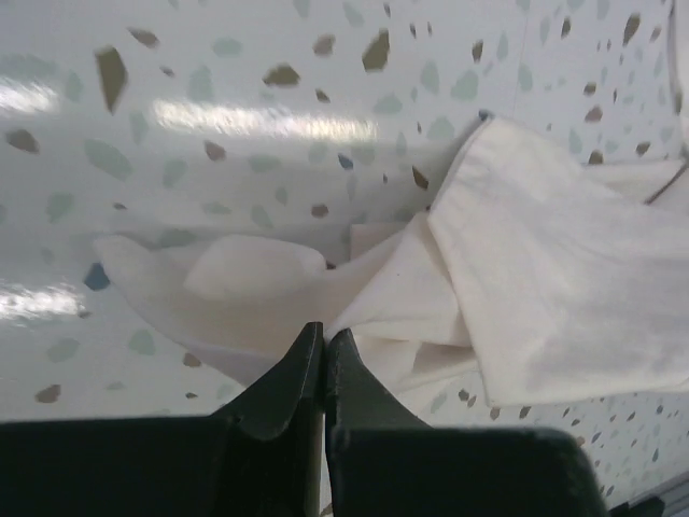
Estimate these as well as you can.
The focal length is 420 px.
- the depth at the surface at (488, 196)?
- 28.4 centimetres
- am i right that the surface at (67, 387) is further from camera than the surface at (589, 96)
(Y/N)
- N
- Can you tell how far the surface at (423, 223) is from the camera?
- 25.9 centimetres
